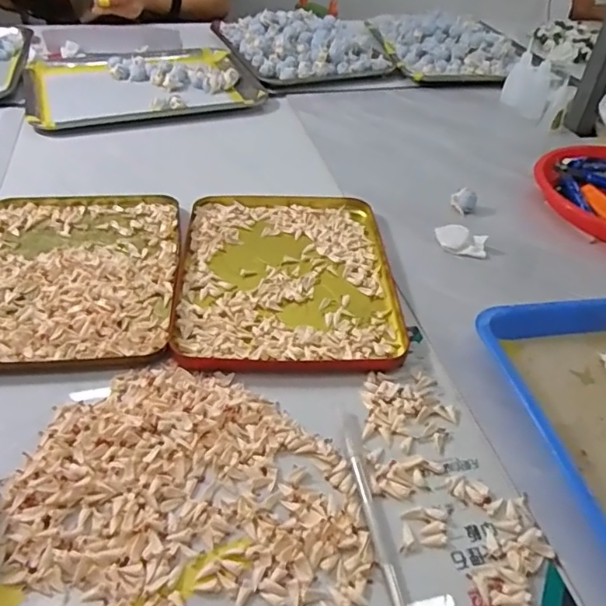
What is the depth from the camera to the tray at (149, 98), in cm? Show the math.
Opposite edges: (26, 101), (261, 85)
Physical span across the line of sight ~ 38.2 cm
Apparent span = sqrt((261 - 26)**2 + (101 - 85)**2) = 236 px
Focal length ~ 540 px
Depth = focal length * physical span / apparent span = 540 * 38.2 / 236 = 87.4 cm
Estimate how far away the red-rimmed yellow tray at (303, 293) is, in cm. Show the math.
Opposite edges: (171, 326), (405, 326)
Physical span across the line of sight ~ 23.1 cm
Apparent span = 405 - 171 = 234 px
Depth = focal length * physical span / apparent span = 540 * 23.1 / 234 = 53.3 cm
